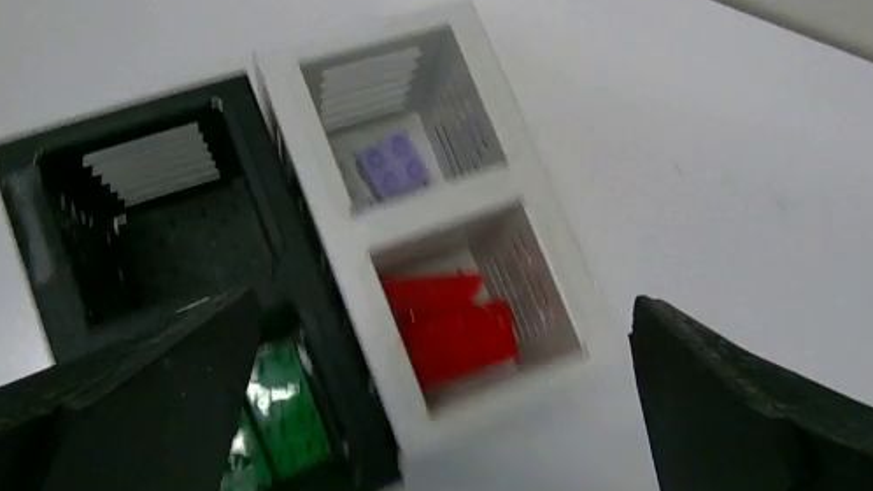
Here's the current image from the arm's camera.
> Is the black bin @ (27, 216) a place that the pale purple lego @ (395, 165) reaches by moving closer to the camera or farther from the camera?
Closer
> For the black bin @ (27, 216) to end up at the white bin @ (314, 172), does it shift right or left?
Right
> Using the black bin @ (27, 216) as the anchor, say whether the pale purple lego @ (395, 165) is right or left of it in the image.
Right
